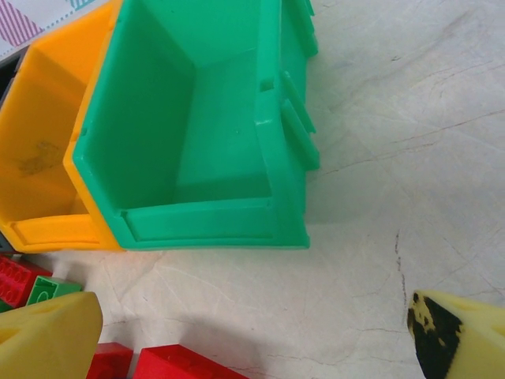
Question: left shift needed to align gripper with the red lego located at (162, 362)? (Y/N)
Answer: Y

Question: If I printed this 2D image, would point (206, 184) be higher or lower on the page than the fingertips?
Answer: In the 2D image, point (206, 184) appears higher than the fingertips.

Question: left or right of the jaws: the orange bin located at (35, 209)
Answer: From what I can see, left.

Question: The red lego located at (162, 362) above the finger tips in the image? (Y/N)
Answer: N.

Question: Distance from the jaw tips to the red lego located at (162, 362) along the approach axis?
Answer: Looks like 3.6cm.

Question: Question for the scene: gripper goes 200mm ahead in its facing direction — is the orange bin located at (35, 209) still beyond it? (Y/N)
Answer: N

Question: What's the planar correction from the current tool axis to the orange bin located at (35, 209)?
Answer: It's 18.0cm left and 5.5cm down in the gripper's frame.

